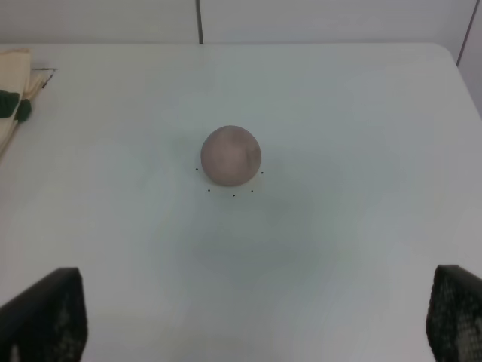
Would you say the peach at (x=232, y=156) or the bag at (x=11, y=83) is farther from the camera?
bag

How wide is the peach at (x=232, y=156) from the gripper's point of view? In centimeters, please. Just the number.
6.5

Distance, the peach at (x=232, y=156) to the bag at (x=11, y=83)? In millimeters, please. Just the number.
349

